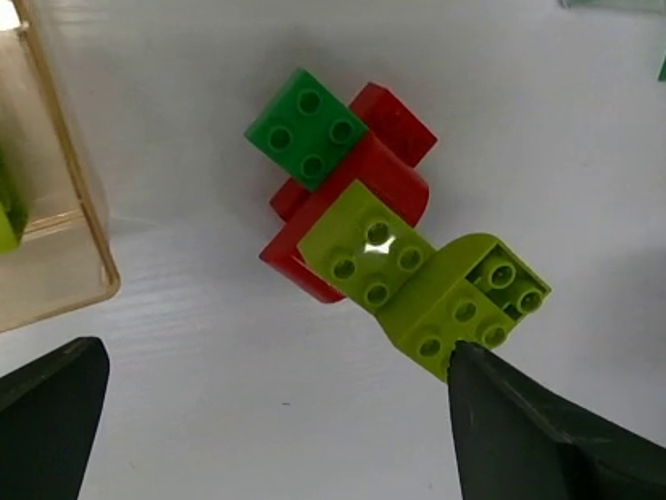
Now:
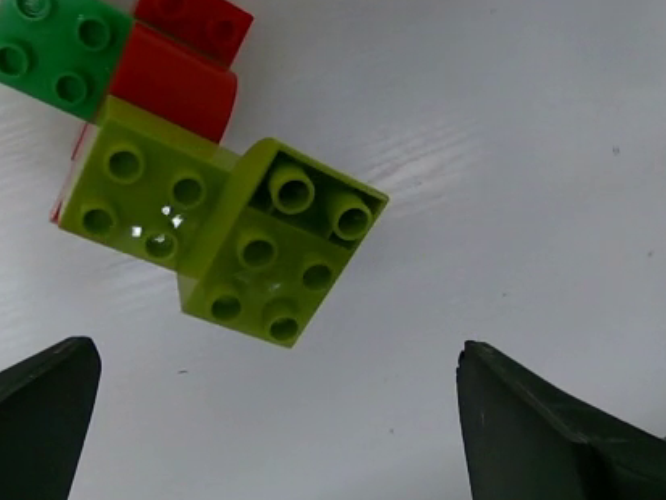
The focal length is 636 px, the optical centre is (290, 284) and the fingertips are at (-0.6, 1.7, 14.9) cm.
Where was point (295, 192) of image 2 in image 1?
[502, 274]
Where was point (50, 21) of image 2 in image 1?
[316, 117]
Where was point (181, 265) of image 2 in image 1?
[382, 312]
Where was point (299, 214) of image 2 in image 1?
[500, 290]
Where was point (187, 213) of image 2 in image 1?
[402, 275]
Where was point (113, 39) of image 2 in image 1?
[352, 138]
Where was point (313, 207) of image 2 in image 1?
[509, 286]
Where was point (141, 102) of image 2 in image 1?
[373, 188]
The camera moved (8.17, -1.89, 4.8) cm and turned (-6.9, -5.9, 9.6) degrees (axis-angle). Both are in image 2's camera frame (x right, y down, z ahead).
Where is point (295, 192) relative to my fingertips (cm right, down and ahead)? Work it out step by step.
In image 1: (502, 274)
Lens distortion: small
With the camera's turn undone = (502, 274) rotated by (6.9, 5.9, -9.6) degrees = (569, 152)
Disparity in x = 569 - 295 = 274 px
Pixels from centre = 569 - 290 = 279 px
Depth = (focal length * move right - pixels from centre * move ahead) / disparity = (636 * 8.17 - 279 * 4.8) / 274 = (5196.12 - 1339.2) / 274 = 3856.92 / 274 = 14.1 cm
Right of the camera = (x - centre x) * depth / focal length = (295 - 290) * 14.1 / 636 = 0.1 cm
Down from the camera = (y - centre y) * depth / focal length = (192 - 284) * 14.1 / 636 = -2.0 cm
Offset = (right, down, depth) - fingertips = (0.1, -2.0, 14.1) - (-0.6, 1.7, 14.9) = (0.7, -3.7, -0.8) cm
Between the fingers? no
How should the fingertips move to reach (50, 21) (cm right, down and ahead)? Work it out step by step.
In image 1: (316, 117)
Lens distortion: small
With the camera's turn undone = (316, 117) rotated by (6.9, 5.9, -9.6) degrees = (348, 23)
Disparity in x = 348 - 50 = 298 px
Pixels from centre = 348 - 290 = 58 px
Depth = (focal length * move right - pixels from centre * move ahead) / disparity = (636 * 8.17 - 58 * 4.8) / 298 = (5196.12 - 278.4) / 298 = 4917.72 / 298 = 16.5 cm
Right of the camera = (x - centre x) * depth / focal length = (50 - 290) * 16.5 / 636 = -6.2 cm
Down from the camera = (y - centre y) * depth / focal length = (21 - 284) * 16.5 / 636 = -6.8 cm
Offset = (right, down, depth) - fingertips = (-6.2, -6.8, 16.5) - (-0.6, 1.7, 14.9) = (-5.6, -8.5, 1.6) cm
Between the fingers? no
